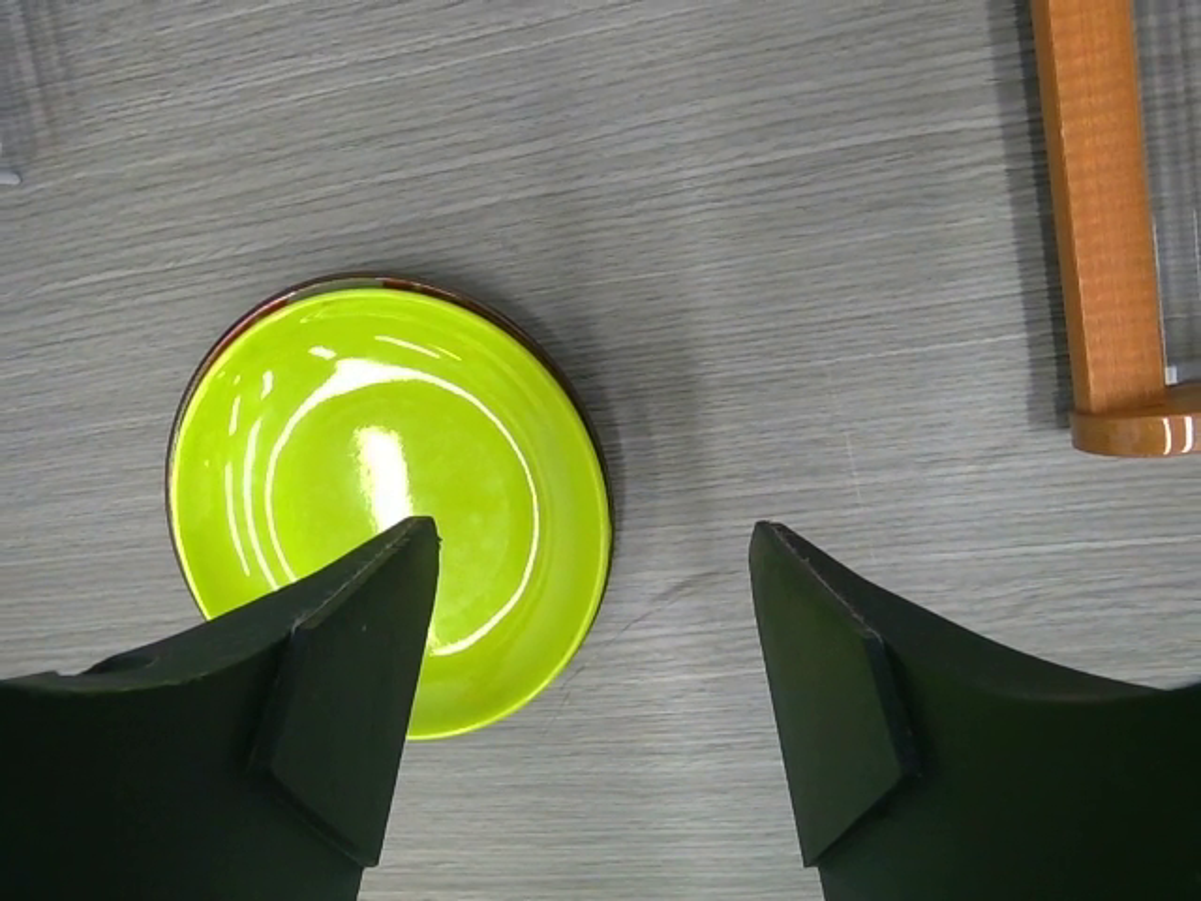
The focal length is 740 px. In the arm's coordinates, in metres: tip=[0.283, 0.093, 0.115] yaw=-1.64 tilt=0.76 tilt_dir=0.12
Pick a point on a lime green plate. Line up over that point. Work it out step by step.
Lime green plate: pixel (361, 408)
Going straight down, the gripper lands at: (646, 467)
Gap right in the image ≈ -0.096 m
Gap up in the image ≈ 0.019 m
Image right, in the arm's axes = (cos(yaw), sin(yaw)) = (cos(-1.64), sin(-1.64)) = (-0.069, -0.998)
Image up, in the arm's axes = (-sin(yaw), cos(yaw)) = (0.998, -0.069)
Move = gap right × image right + gap up × image up = -0.096 × (-0.069, -0.998) + 0.019 × (0.998, -0.069) = (0.026, 0.094) m
Target = tip + move = (0.283, 0.093) + (0.026, 0.094) = (0.309, 0.187) m
Distance to move = √(0.026² + 0.094²) = 0.098 m
Lined up before the move (within 0.02 m)? 0.098 ≥ 0.02, so no
